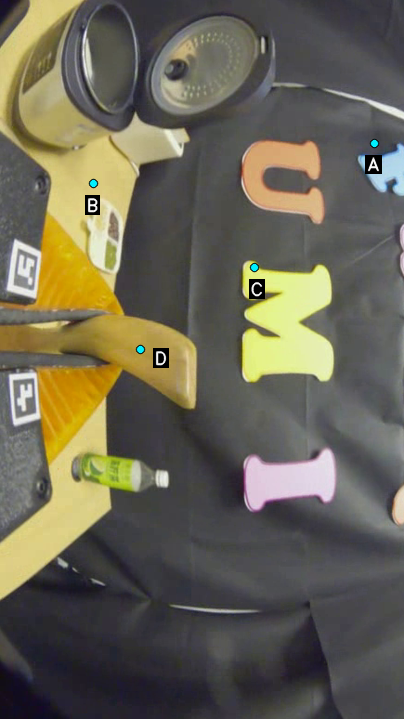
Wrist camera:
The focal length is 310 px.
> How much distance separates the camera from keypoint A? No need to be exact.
approx. 731 mm
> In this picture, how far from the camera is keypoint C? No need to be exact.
approx. 845 mm
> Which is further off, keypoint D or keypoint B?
keypoint B
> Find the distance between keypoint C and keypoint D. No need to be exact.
approx. 806 mm
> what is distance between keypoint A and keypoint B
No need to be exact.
approx. 1136 mm
